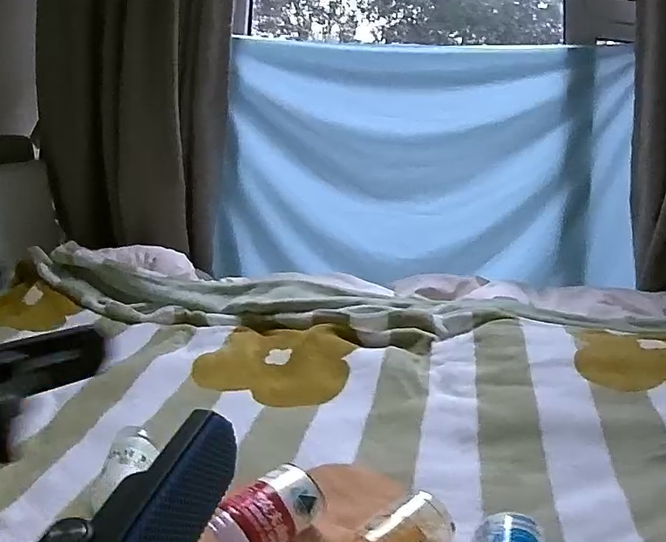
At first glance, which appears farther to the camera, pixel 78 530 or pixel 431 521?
pixel 431 521

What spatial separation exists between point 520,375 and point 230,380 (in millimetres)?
403

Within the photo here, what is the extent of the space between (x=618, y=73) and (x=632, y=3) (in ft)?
0.65

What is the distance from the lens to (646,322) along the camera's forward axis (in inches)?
33.36

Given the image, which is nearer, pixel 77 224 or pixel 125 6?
pixel 125 6

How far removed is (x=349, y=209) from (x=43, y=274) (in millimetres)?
751

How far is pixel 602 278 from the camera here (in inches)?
48.15

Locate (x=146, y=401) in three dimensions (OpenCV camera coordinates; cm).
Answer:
(-26.2, 17.5, 69.2)

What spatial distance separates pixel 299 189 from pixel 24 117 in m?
0.85

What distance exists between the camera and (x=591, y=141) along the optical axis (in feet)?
3.86

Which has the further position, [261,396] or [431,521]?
[261,396]

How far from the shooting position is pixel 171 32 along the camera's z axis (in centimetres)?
113.7

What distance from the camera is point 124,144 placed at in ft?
3.96

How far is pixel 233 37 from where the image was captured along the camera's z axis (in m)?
1.29

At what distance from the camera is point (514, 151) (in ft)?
4.03

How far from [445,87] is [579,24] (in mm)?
381

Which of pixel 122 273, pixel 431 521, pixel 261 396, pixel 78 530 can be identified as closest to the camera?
pixel 78 530

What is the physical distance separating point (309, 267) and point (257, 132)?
37.6 centimetres

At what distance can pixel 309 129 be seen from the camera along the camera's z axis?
52.34 inches

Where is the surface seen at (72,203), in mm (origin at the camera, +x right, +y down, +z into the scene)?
(-704, -170, 1306)

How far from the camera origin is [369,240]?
52.94 inches

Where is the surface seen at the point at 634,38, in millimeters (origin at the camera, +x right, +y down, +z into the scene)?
(657, -536, 993)

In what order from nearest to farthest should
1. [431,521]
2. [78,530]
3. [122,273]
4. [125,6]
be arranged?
[78,530], [431,521], [122,273], [125,6]
